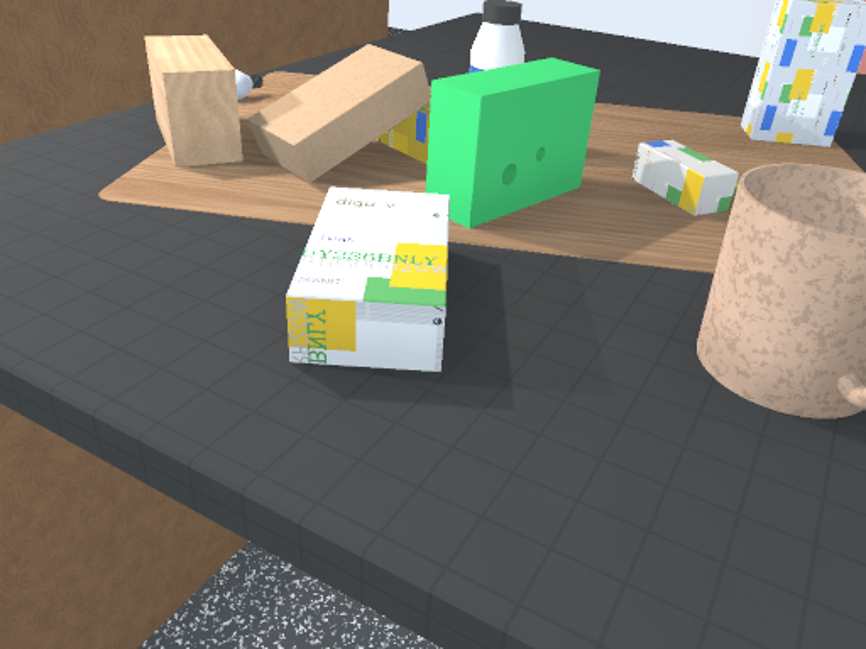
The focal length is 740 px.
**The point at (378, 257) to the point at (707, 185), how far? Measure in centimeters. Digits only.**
27.3

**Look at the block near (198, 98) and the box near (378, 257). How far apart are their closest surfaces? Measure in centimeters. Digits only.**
15.5

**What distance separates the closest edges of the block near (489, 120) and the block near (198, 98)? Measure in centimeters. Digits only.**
15.7

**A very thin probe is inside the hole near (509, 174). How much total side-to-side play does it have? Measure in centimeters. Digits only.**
1.5

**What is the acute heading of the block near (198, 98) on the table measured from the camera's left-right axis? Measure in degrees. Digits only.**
66

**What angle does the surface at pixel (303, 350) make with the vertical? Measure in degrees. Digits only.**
0

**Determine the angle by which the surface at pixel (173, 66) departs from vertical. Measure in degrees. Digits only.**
88

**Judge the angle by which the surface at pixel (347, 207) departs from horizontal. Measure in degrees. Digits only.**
0

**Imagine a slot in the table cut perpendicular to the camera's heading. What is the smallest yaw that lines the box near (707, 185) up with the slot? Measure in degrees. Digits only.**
66

